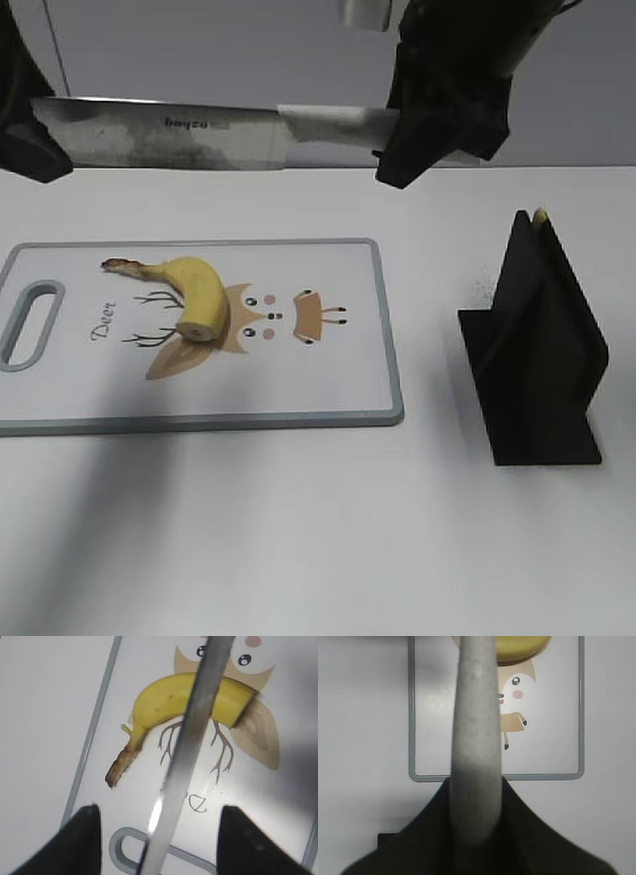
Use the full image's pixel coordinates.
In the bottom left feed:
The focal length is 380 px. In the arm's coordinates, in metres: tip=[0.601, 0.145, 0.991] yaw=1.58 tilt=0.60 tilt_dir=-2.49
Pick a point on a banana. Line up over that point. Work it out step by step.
Banana: at (162, 701)
Where the gripper would land: (252, 798)
Error right in the image ≈ -0.071 m
Error up in the image ≈ 0.082 m
Image right, in the arm's axes = (cos(yaw), sin(yaw)) = (cos(1.58), sin(1.58)) = (-0.009, 1.000)
Image up, in the arm's axes = (-sin(yaw), cos(yaw)) = (-1.000, -0.009)
Move = error right × image right + error up × image up = -0.071 × (-0.009, 1.000) + 0.082 × (-1.000, -0.009) = (-0.081, -0.072) m
New position = tip + move = (0.601, 0.145) + (-0.081, -0.072) = (0.520, 0.073) m
Length of the move = √((-0.081)² + (-0.072)²) = 0.108 m
Already lined up (within 0.02 m)? 0.108 ≥ 0.02, so no
